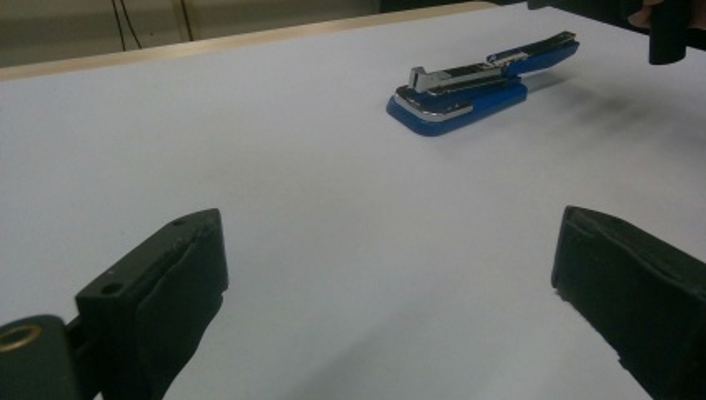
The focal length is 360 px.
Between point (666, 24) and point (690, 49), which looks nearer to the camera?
point (666, 24)

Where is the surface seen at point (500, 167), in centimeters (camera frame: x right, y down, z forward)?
(10.3, -2.3, 25.4)

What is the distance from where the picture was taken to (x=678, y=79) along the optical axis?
0.394m

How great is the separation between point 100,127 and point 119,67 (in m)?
0.105

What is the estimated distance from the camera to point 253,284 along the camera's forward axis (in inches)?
6.83

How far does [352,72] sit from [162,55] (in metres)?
0.229

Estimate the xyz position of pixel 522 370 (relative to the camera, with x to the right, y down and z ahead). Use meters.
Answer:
(0.071, 0.071, 0.150)

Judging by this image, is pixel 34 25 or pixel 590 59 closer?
pixel 590 59

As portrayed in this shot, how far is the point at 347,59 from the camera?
1.240ft

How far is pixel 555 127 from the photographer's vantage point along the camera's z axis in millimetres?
300

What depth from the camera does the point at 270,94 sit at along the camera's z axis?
1.025 feet

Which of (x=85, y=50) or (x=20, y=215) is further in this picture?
(x=85, y=50)

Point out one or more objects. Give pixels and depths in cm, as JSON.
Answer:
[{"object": "stapler", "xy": [478, 79], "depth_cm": 30.1}]

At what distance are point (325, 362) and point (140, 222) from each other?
0.421ft

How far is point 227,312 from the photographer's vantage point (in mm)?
162

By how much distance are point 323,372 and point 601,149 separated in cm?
27.0

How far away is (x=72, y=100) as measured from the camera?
0.286 m

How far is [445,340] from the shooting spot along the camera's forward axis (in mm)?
158
